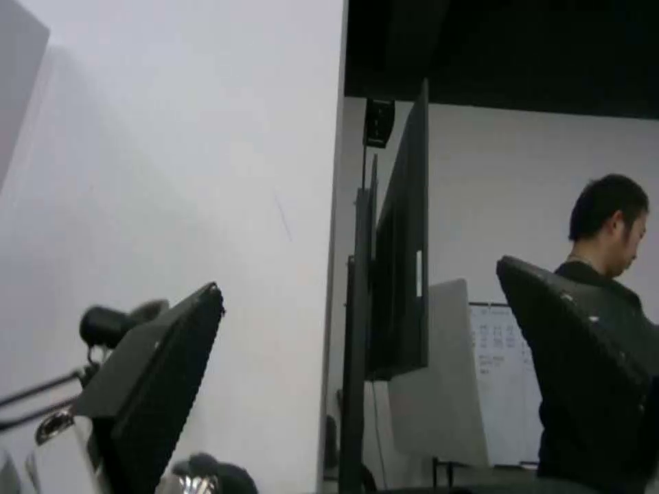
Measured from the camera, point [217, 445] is 0.73 metres away.
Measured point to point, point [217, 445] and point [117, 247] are 0.44 metres apart.
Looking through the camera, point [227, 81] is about 0.91 metres away.
